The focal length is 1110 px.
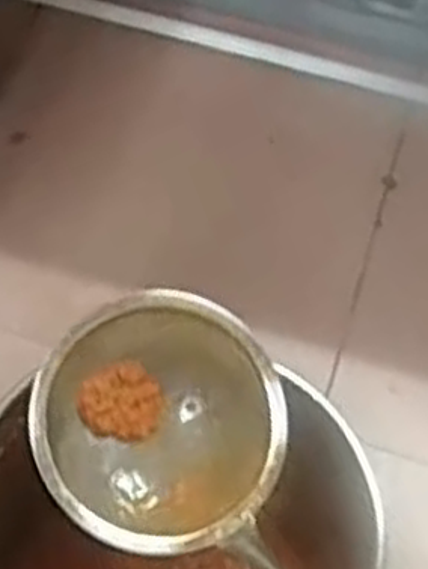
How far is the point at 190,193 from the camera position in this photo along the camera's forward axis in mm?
1366

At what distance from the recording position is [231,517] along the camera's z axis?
62.2cm

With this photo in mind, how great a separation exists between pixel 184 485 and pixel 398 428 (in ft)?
1.79

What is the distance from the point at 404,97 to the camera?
136.4 centimetres

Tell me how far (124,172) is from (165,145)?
0.197 feet

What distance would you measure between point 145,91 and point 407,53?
349mm

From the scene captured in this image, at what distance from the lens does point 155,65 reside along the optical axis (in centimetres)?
136.3

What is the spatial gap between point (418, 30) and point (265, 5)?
0.20m

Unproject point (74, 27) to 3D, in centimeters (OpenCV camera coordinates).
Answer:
(-17.1, -31.4, 135.3)

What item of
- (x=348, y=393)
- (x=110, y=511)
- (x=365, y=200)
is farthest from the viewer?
(x=365, y=200)

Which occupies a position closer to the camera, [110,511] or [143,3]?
[110,511]

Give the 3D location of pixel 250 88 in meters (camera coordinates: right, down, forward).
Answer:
(0.045, -0.241, 1.360)

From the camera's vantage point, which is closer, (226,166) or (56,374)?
(56,374)

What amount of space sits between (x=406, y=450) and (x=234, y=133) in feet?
1.48

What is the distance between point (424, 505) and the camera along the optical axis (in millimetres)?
1097

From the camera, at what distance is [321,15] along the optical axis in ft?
4.72

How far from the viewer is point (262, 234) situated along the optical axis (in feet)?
4.45

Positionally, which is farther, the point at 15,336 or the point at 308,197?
the point at 308,197

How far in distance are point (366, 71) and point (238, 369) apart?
2.866ft

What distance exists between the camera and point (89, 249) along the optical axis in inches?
52.33

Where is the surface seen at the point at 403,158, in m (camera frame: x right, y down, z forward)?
(0.234, -0.156, 1.380)

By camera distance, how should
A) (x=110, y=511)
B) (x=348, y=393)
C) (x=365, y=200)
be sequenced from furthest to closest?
1. (x=365, y=200)
2. (x=348, y=393)
3. (x=110, y=511)

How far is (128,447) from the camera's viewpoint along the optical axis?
655 millimetres
